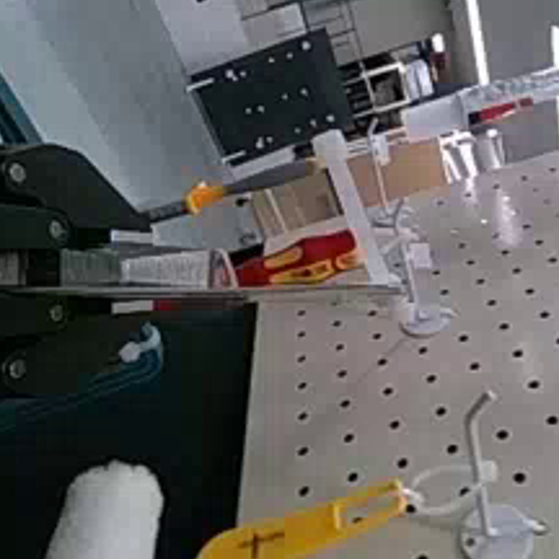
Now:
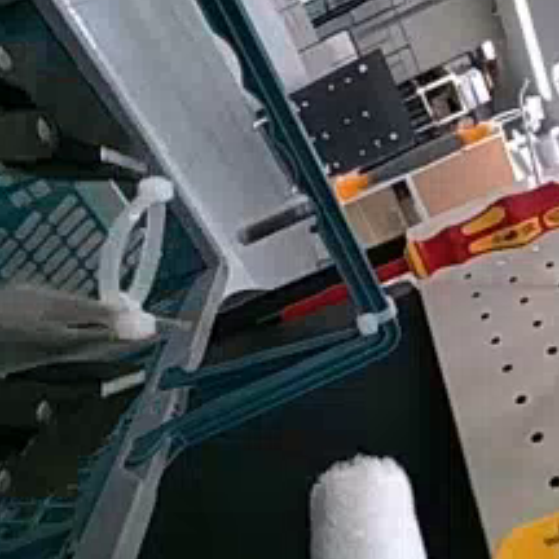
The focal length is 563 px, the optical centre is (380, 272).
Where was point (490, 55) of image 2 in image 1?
[438, 48]
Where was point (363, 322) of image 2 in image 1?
[126, 350]
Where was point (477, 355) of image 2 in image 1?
[283, 371]
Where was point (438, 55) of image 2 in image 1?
[386, 42]
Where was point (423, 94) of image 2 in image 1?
[367, 78]
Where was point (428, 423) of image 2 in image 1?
[227, 428]
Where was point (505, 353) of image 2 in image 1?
[306, 371]
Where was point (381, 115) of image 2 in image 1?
[319, 95]
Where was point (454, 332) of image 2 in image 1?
[271, 346]
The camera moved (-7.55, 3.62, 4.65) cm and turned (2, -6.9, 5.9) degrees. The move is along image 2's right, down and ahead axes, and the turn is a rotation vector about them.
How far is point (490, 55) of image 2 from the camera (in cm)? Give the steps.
Match in image 1: (438, 48)
Lens distortion: small
Corrected for the turn = (438, 48) rotated by (-2, 6.9, -5.9) degrees = (484, 59)
Disparity in x = 484 - 490 = -6 px, too small to triangulate
Depth by eye ≈ 676.3 cm
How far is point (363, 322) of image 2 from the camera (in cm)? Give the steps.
Match in image 1: (126, 350)
Lens distortion: small
Corrected for the turn = (126, 350) rotated by (-2, 6.9, -5.9) degrees = (212, 388)
Disparity in x = 212 - 363 = -151 px
Pixels from centre = 212 - 380 = -168 px
Depth = (focal length · move right - pixels from centre · move ahead) / disparity = (563 · (-7.55) - (-168) · 4.65) / (-151) = (-4250.65 - (-781.2)) / (-151) = -3469.45 / (-151) = 23.0 cm
